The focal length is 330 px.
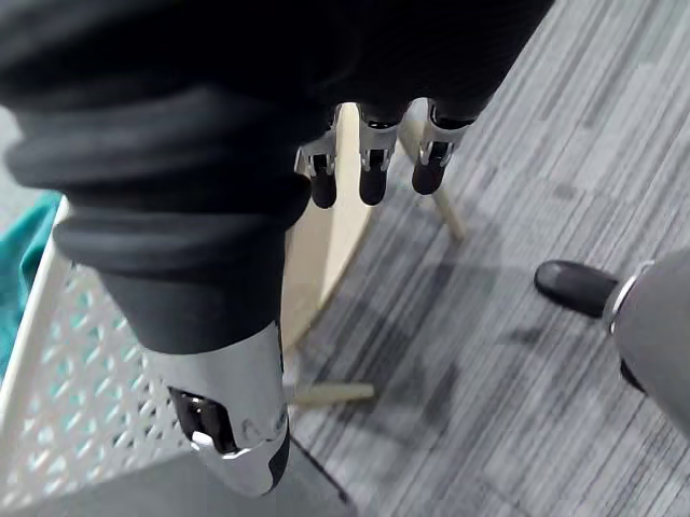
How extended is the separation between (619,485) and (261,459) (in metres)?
0.578

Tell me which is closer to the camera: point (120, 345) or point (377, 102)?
point (377, 102)

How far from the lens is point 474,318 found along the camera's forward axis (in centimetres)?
54.7

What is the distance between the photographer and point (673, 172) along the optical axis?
0.478 m

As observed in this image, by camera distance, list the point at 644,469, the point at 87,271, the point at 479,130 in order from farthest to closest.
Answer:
the point at 479,130 → the point at 644,469 → the point at 87,271

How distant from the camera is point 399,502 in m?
0.530

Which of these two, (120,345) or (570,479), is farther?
(570,479)

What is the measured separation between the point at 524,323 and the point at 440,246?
0.611 ft

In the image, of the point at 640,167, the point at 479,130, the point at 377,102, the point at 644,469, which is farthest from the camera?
the point at 479,130

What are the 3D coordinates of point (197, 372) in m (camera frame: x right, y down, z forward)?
(-0.026, 0.019, 0.062)

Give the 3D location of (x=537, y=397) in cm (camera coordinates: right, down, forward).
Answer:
(30.0, 18.8, 48.6)

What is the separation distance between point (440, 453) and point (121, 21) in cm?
61.2

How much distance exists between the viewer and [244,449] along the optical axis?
7.5cm

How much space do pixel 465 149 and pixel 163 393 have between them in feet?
2.074

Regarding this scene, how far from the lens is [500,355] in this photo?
20.42 inches

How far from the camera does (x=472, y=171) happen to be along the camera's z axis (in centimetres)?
60.4

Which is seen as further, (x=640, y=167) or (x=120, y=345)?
(x=640, y=167)

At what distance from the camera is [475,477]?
19.46 inches

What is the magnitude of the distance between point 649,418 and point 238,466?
22.98 inches

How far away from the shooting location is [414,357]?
1.878 ft

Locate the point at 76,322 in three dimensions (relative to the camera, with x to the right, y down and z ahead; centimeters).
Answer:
(-11.1, 2.2, 14.0)

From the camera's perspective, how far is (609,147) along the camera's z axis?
52.1 centimetres

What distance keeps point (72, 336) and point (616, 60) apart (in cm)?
81.2
